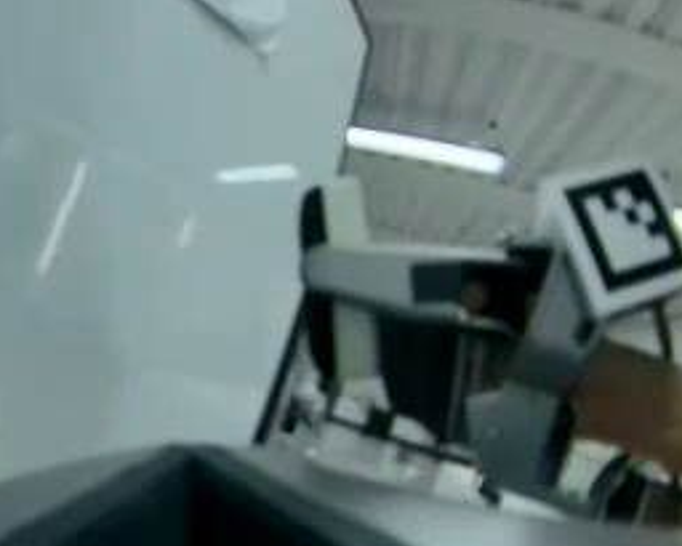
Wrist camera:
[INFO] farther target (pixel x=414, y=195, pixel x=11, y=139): Pixel x=414, y=195
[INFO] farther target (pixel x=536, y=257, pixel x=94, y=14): Pixel x=94, y=14
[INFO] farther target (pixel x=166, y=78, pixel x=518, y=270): Pixel x=166, y=78
